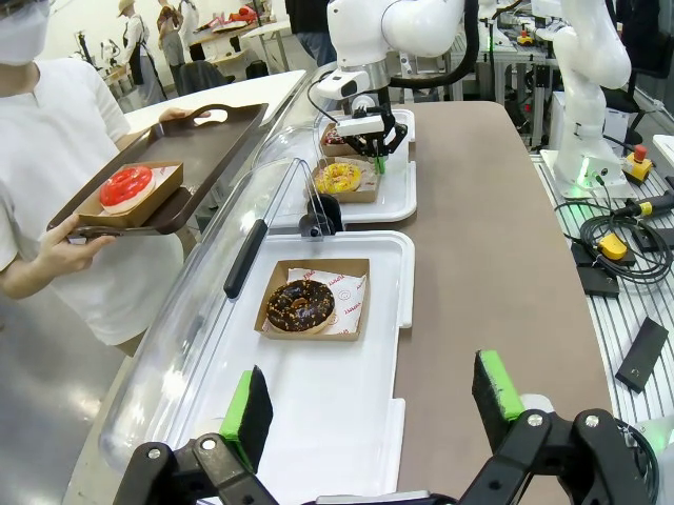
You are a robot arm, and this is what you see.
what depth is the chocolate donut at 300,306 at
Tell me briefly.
The chocolate donut at 300,306 lies at roughly 50.8 centimeters from the camera.
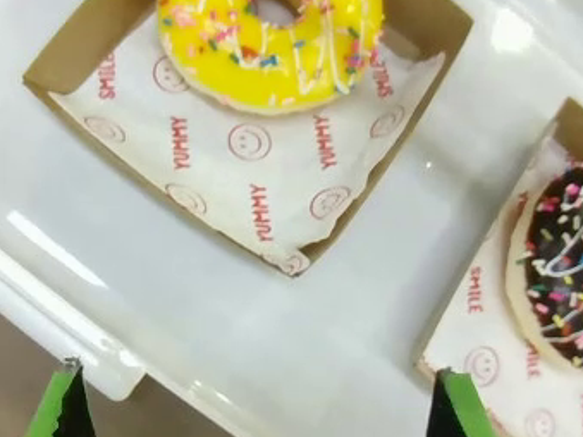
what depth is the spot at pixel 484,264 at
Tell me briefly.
The spot at pixel 484,264 lies at roughly 26.8 centimeters from the camera.
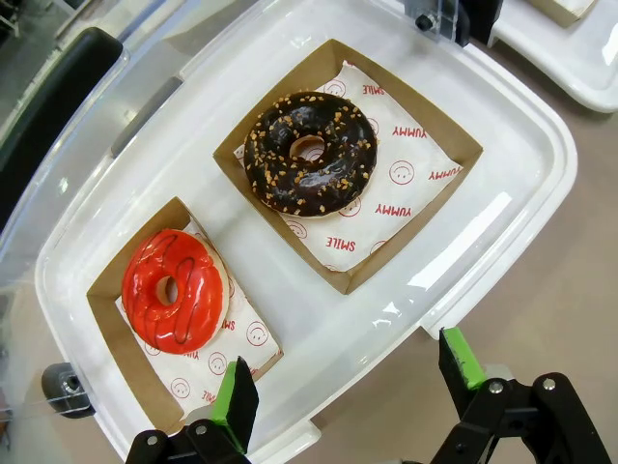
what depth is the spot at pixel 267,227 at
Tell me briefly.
The spot at pixel 267,227 lies at roughly 26.0 centimeters from the camera.
